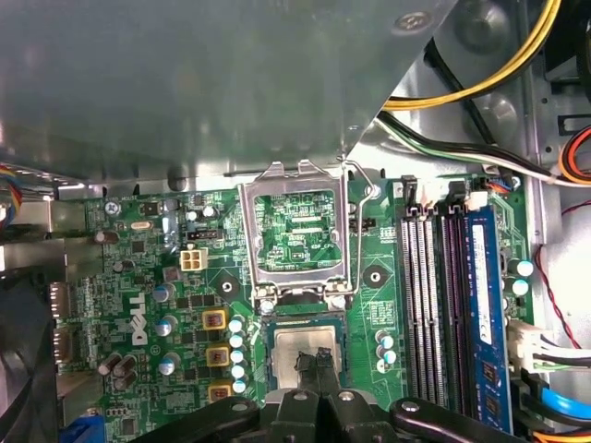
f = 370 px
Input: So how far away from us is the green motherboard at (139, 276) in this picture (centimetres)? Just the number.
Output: 18.5
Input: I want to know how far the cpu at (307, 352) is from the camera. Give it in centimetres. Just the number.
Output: 17.7
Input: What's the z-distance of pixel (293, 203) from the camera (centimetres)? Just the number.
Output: 18.6
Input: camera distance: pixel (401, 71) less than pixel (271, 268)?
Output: Yes
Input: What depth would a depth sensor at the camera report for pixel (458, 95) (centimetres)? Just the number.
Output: 15.0
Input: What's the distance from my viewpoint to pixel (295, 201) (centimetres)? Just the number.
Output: 18.6
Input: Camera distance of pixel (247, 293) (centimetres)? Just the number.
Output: 18.5
